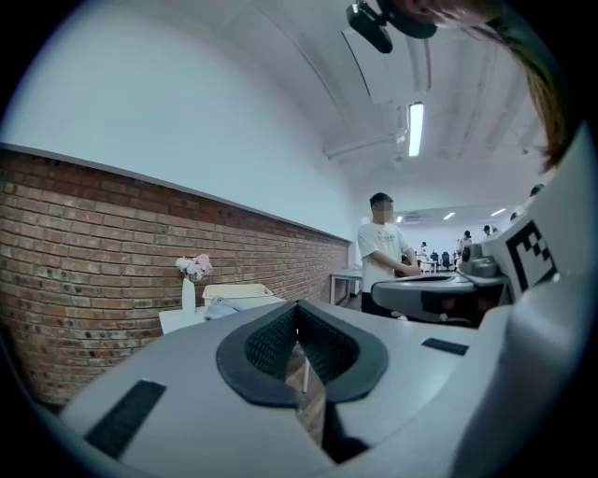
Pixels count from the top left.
Q: For this image, is point <207, 265> less than 0.41 metres away from the camera?
Options: Yes | No
A: No
Q: distance from camera to the basket at <242, 291>?
Options: 1.20 metres | 0.84 metres
A: 0.84 metres
Q: Estimate the extra distance from the camera to point <276, 285> compared with point <177, 225>.
Options: 0.63 metres | 0.33 metres
A: 0.63 metres
Q: Tell me the distance between the camera and point <292, 256>.
Options: 0.96 metres | 1.54 metres
A: 1.54 metres
Q: Point <328, 288> is it farther from camera than point <234, 158>?
Options: Yes | No
A: Yes
